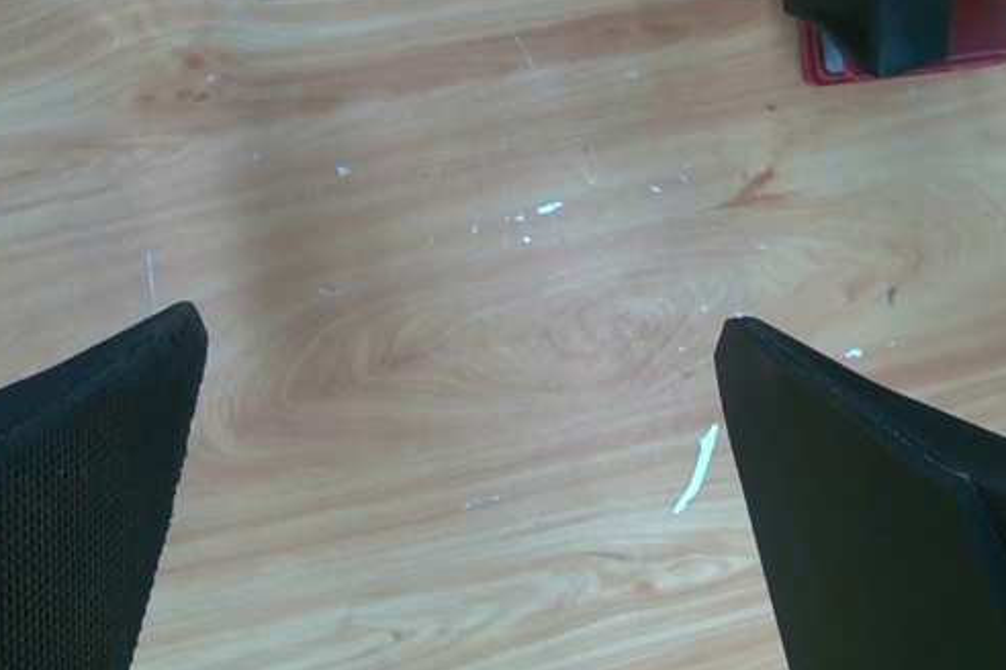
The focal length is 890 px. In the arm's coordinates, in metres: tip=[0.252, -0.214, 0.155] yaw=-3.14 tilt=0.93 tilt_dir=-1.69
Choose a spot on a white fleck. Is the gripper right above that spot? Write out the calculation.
White fleck: at (706, 446)
Where the gripper would land: (392, 298)
Offset right in the picture ~ 0.112 m
Offset up in the picture ~ -0.051 m
Picture right, in the arm's axes = (cos(yaw), sin(yaw)) = (cos(-3.14), sin(-3.14)) = (-1.000, -0.002)
Picture up, in the arm's axes = (-sin(yaw), cos(yaw)) = (0.002, -1.000)
Move = offset right * picture right + offset up * picture up = 0.112 * (-1.000, -0.002) + (-0.051) * (0.002, -1.000) = (-0.112, 0.051) m
Goal = tip + move = (0.252, -0.214) + (-0.112, 0.051) = (0.140, -0.163) m
Distance to move = sqrt((-0.112)**2 + 0.051**2) = 0.123 m
Lined up (within 0.02 m)? 0.123 >= 0.02, so no
